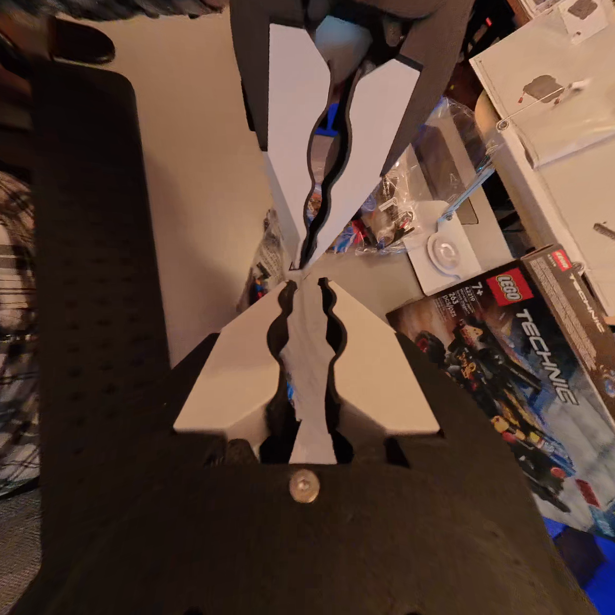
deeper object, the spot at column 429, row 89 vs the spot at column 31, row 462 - The spot at column 31, row 462.
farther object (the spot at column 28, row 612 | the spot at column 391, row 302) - The spot at column 391, row 302.
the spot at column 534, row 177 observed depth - 29.9 cm.
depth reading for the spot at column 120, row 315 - 25.3 cm.
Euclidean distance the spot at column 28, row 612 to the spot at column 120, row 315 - 26.0 cm.
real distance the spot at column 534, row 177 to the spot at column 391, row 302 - 22.0 cm.
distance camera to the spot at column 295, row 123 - 11.1 cm.
